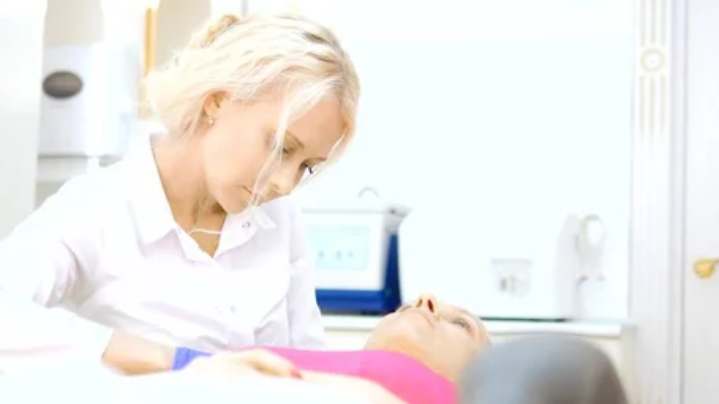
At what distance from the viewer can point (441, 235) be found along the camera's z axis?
10.6ft

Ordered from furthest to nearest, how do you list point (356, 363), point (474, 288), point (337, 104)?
point (474, 288), point (337, 104), point (356, 363)

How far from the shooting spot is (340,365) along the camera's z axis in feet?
3.91

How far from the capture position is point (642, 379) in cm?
346

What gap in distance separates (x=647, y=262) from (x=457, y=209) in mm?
577

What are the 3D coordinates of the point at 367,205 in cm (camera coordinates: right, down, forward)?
(2, 1, 328)

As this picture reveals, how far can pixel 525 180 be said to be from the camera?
363 cm

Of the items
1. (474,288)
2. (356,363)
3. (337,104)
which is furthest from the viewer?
(474,288)

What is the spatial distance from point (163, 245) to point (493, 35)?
2349mm

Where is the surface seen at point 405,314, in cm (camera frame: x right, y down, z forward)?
(6, 15, 160)

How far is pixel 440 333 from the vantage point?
1.56 metres

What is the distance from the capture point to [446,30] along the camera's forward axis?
3728 mm

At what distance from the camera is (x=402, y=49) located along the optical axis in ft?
12.3

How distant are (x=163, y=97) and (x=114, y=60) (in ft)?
7.13

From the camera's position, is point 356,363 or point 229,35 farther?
point 229,35

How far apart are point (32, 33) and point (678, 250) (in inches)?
78.7

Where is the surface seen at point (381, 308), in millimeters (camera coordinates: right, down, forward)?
(60, 287, 3248)

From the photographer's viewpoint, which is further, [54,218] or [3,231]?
[3,231]

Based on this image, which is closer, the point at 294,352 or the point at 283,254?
the point at 294,352

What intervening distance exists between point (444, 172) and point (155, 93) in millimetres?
2162

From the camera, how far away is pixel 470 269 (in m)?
3.21

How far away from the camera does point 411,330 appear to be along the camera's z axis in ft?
5.07

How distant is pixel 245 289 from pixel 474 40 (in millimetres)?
2267
